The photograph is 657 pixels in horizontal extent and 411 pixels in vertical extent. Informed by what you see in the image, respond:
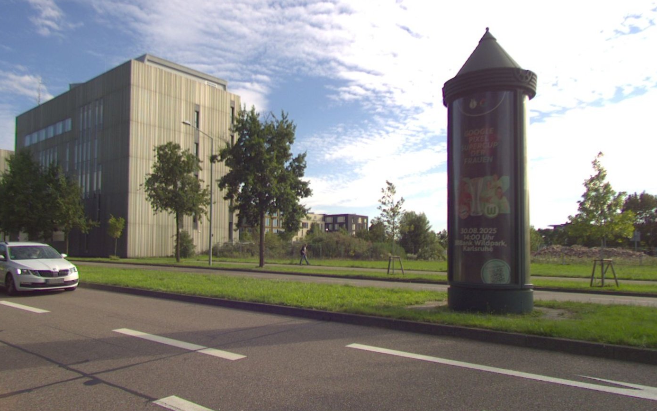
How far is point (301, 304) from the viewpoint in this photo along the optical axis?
923 cm

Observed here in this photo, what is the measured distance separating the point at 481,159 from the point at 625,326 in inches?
139

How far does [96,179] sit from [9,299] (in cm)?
5321

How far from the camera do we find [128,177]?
55085 mm

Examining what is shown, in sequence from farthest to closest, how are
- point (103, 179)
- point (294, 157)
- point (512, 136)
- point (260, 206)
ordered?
1. point (103, 179)
2. point (294, 157)
3. point (260, 206)
4. point (512, 136)

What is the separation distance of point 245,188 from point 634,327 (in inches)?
958

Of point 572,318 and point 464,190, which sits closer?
point 572,318

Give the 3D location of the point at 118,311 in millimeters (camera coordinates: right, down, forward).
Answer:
(-4530, 2205, 9745)

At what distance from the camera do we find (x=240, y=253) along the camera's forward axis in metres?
62.5

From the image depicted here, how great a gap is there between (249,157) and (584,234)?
70.2 ft

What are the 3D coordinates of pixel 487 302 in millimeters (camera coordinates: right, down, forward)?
(2796, 1683, 8589)

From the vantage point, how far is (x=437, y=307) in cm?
934

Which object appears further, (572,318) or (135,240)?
(135,240)

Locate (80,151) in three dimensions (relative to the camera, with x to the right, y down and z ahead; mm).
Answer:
(-34381, -7257, 63152)

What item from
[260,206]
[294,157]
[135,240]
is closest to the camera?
[260,206]

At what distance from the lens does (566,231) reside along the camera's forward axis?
19934 mm

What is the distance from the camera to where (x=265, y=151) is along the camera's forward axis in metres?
30.9

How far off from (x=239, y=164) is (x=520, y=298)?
80.4 feet

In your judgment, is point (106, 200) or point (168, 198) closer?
point (168, 198)

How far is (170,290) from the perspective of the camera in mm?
11952

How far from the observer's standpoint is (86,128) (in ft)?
205

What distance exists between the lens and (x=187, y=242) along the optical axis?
5508 cm

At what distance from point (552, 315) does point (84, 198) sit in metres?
64.6
